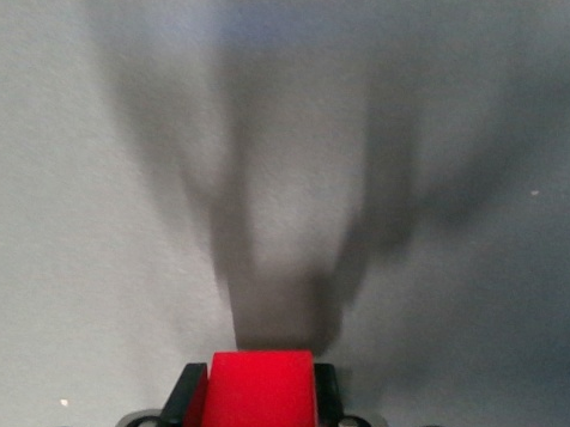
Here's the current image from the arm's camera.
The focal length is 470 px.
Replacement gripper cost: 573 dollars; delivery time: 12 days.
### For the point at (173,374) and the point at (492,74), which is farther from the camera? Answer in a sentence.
Of the pair the point at (173,374) and the point at (492,74), the one farther out is the point at (173,374).

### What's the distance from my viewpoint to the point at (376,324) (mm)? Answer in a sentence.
From the viewpoint of this photo, the point at (376,324) is 182 mm away.

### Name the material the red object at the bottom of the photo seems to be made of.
Possibly plastic or painted wood

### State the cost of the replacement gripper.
The replacement gripper costs 573 dollars.

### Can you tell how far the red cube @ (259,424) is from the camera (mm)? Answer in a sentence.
From where the picture was taken, the red cube @ (259,424) is about 135 mm away.

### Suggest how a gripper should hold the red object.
Grip it evenly on opposite sides

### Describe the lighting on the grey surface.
The lighting is uneven, with several soft, overlapping shadows spreading across the surface.

